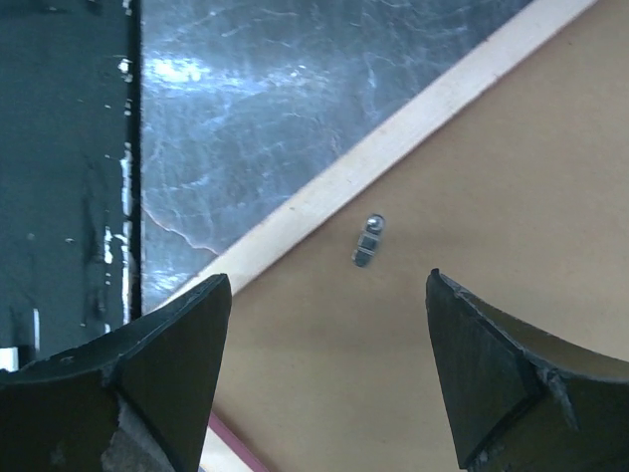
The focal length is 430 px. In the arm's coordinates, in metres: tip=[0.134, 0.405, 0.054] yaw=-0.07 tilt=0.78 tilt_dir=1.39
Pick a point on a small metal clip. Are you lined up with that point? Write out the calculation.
Small metal clip: pixel (370, 235)
Spot straight below the gripper: (319, 264)
Gap right in the image ≈ 0.021 m
Gap up in the image ≈ 0.013 m
Image right, in the arm's axes = (cos(yaw), sin(yaw)) = (cos(-0.07), sin(-0.07)) = (0.998, -0.070)
Image up, in the arm's axes = (-sin(yaw), cos(yaw)) = (0.070, 0.998)
Move = gap right * image right + gap up * image up = 0.021 * (0.998, -0.070) + 0.013 * (0.070, 0.998) = (0.022, 0.012) m
Goal = tip + move = (0.134, 0.405) + (0.022, 0.012) = (0.156, 0.417) m
Distance to move = sqrt(0.022^2 + 0.012^2) = 0.025 m
Lined up (within 0.02 m)? 0.025 >= 0.02, so no
